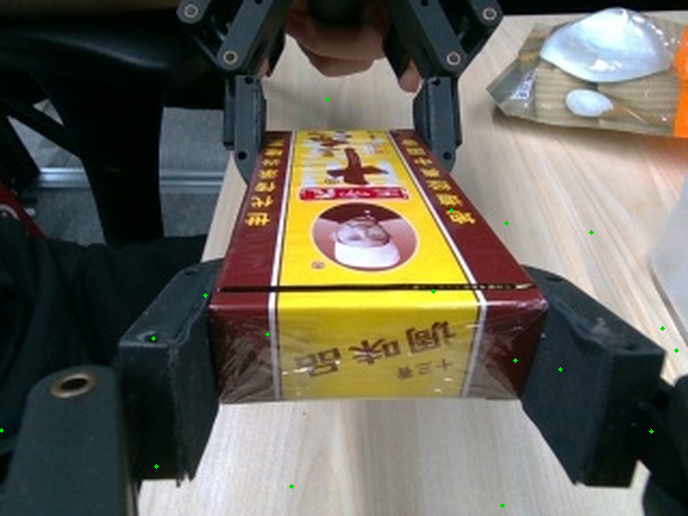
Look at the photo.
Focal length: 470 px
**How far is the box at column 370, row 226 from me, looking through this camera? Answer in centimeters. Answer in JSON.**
{"answer_cm": 9.8}

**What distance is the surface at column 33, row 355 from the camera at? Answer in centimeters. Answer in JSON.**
{"answer_cm": 23.8}

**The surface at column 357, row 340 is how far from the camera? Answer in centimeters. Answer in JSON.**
{"answer_cm": 7.7}

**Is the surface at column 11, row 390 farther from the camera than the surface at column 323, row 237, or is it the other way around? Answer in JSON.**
{"answer": "surface at column 11, row 390"}

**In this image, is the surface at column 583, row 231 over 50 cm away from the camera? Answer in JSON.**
{"answer": false}

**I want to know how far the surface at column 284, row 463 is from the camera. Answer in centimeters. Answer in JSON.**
{"answer_cm": 17.7}

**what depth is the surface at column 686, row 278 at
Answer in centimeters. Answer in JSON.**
{"answer_cm": 20.5}

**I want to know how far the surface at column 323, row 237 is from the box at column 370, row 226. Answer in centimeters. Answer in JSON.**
{"answer_cm": 1.1}

